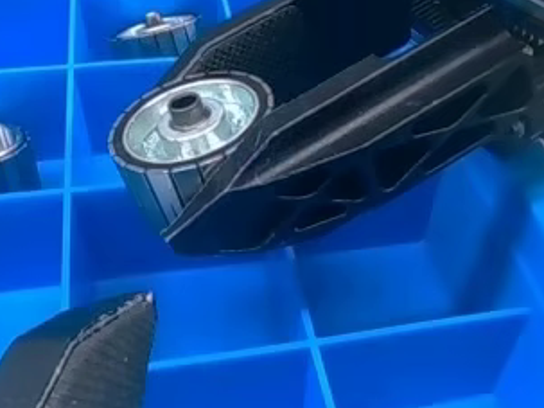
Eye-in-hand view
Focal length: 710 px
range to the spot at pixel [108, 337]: 8.7 centimeters
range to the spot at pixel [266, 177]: 12.6 centimeters
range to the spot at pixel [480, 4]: 13.7 centimeters
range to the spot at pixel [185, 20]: 25.8 centimeters
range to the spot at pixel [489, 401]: 17.5 centimeters
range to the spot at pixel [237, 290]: 20.0 centimeters
